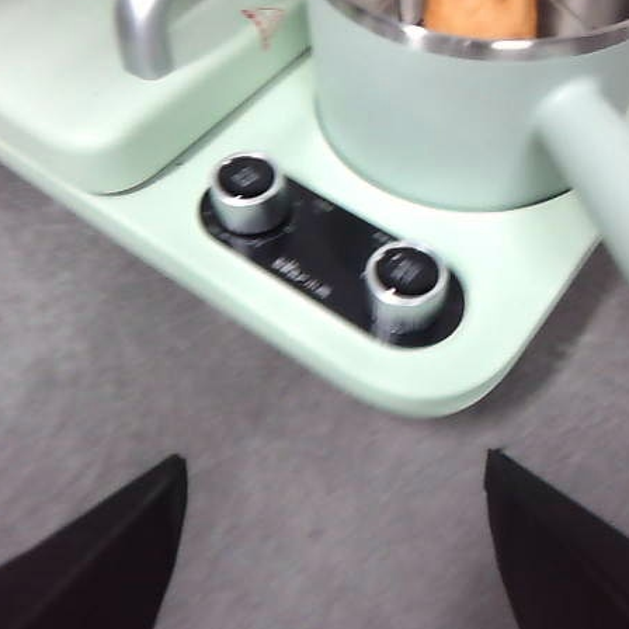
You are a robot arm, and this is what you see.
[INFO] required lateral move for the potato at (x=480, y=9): Right.
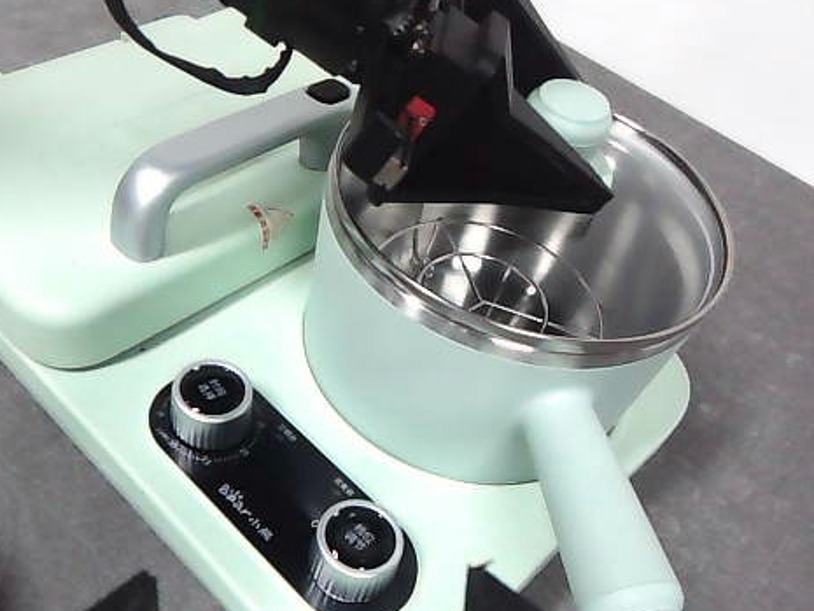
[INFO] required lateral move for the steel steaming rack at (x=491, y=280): Right.
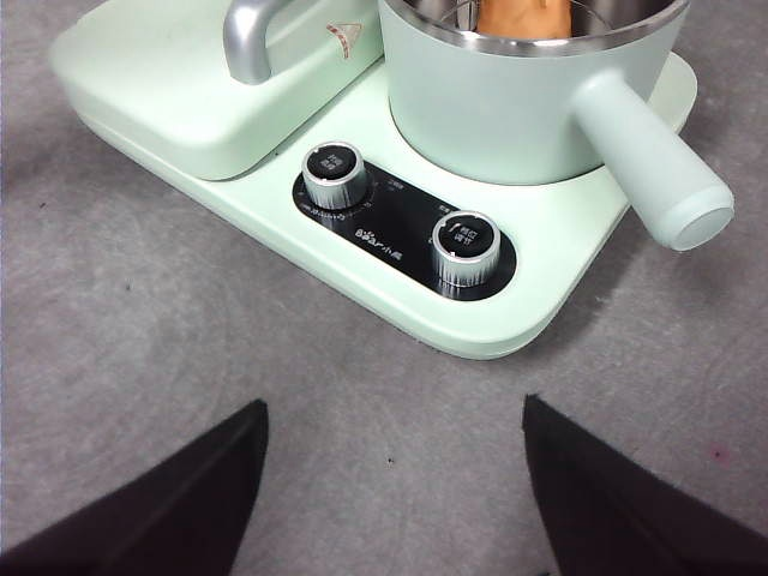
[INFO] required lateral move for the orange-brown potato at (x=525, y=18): Right.
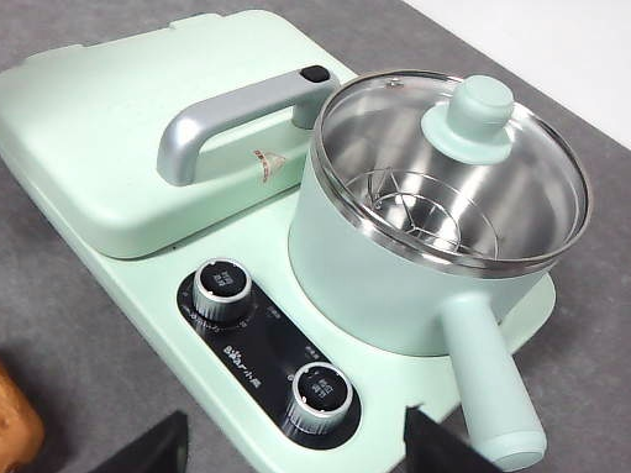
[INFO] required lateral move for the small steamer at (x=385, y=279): Right.
